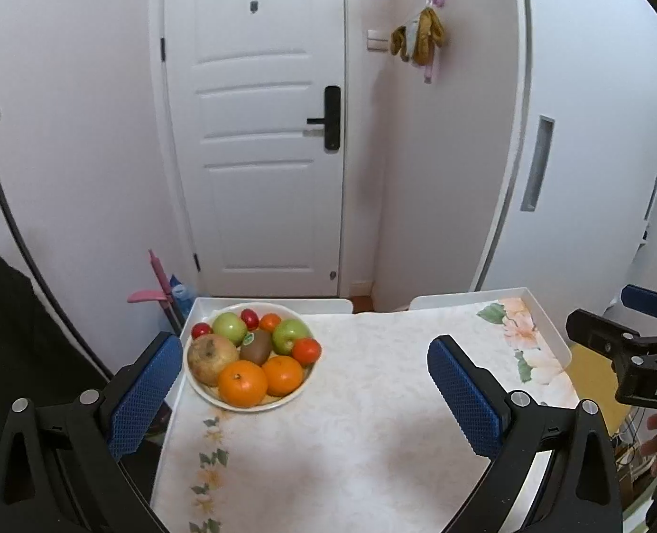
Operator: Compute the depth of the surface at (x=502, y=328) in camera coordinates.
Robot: 471 millimetres
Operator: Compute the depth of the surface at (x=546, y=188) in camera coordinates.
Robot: 462 millimetres
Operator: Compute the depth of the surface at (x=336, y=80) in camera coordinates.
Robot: 977 millimetres
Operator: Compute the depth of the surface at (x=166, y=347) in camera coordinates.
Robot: 94 millimetres
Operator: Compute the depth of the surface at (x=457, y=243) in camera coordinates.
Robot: 652 millimetres
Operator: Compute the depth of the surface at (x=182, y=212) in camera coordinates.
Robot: 1248 millimetres
